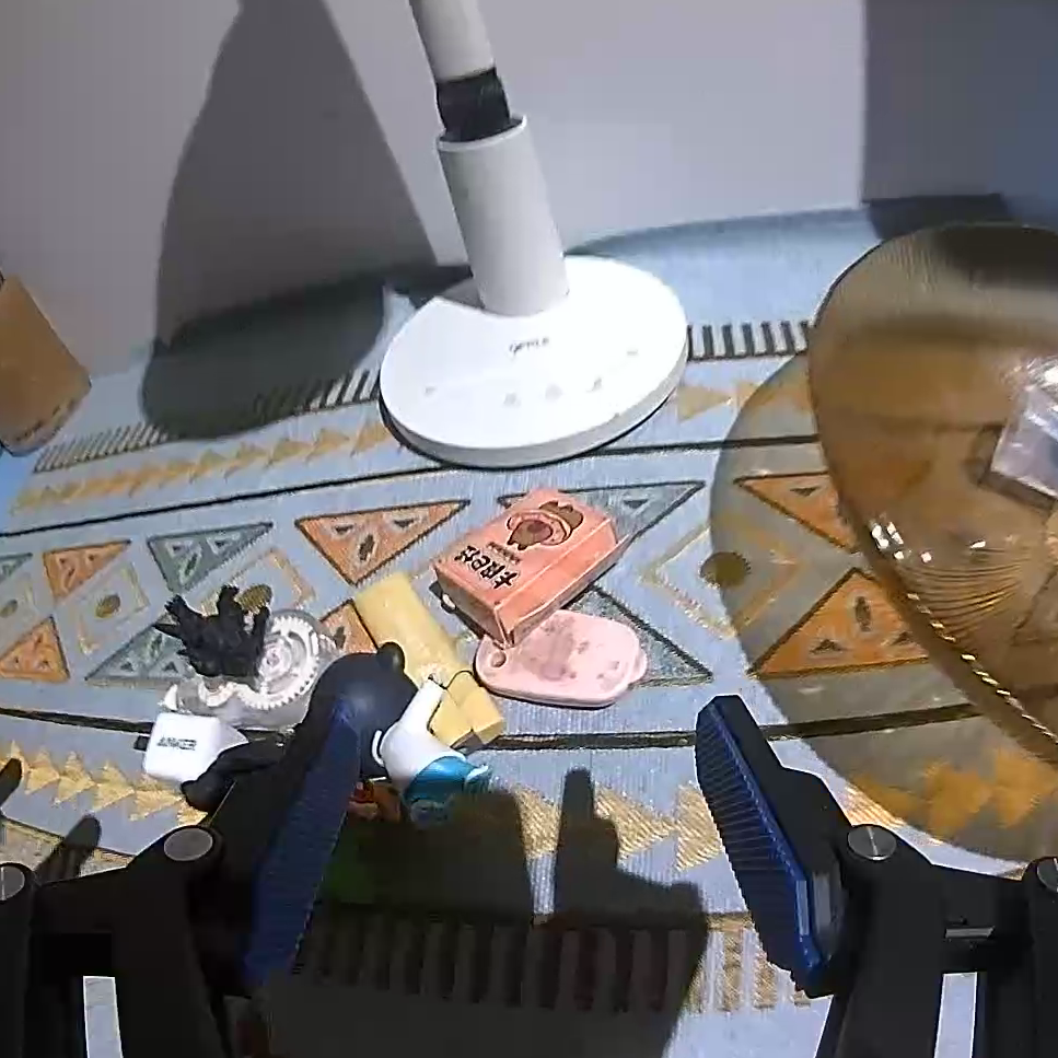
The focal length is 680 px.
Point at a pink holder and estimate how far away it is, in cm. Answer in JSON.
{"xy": [562, 657], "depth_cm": 22.1}
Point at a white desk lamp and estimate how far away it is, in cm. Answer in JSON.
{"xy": [530, 350], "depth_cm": 31.9}
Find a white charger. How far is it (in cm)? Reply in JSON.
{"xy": [182, 741], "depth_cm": 21.3}
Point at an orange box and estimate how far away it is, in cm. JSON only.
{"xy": [523, 561], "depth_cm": 23.0}
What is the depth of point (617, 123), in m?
0.319
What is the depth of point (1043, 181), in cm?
28.5
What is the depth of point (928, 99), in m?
0.269
